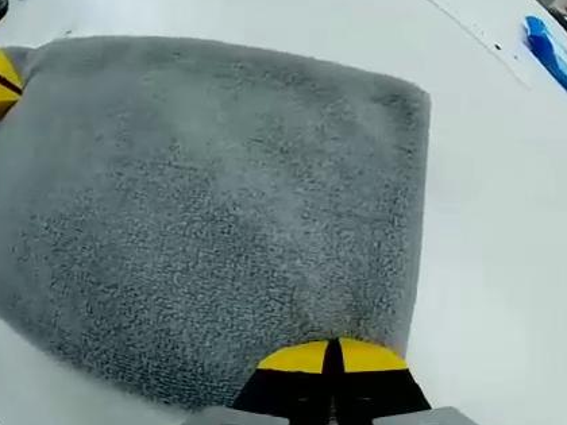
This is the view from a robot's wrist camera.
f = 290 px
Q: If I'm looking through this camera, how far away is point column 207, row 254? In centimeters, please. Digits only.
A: 11.9
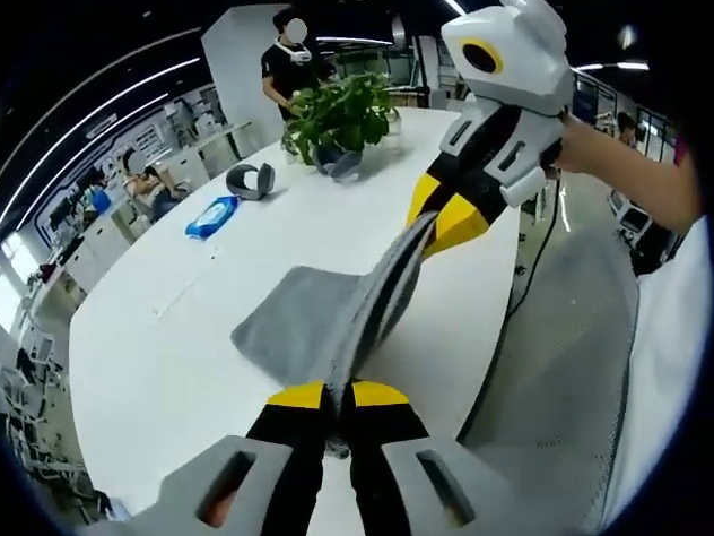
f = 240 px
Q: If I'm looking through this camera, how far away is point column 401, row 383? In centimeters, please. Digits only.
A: 27.5
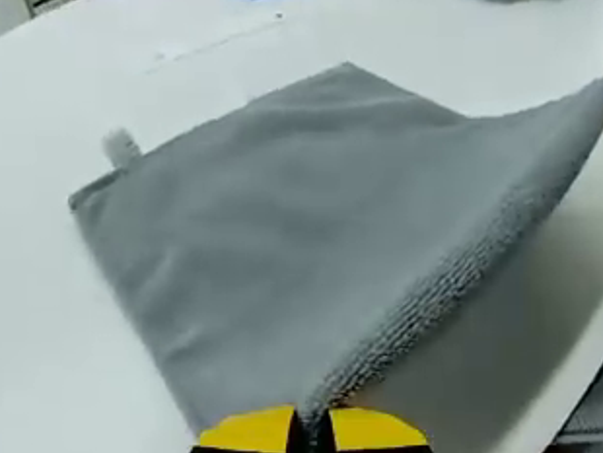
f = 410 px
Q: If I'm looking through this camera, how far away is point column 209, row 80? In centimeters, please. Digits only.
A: 46.1
